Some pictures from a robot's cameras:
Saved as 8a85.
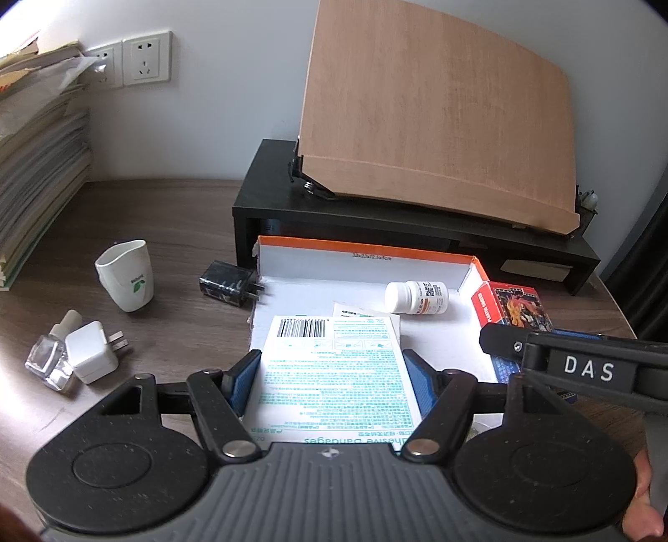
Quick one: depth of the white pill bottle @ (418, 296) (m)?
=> 0.276
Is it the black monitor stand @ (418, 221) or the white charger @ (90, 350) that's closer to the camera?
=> white charger
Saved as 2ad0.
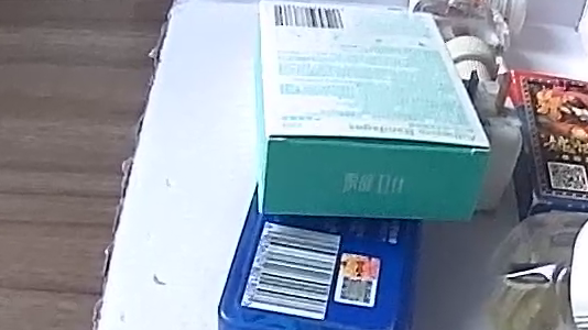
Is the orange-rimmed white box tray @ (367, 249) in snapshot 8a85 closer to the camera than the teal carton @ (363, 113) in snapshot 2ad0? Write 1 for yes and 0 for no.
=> 0
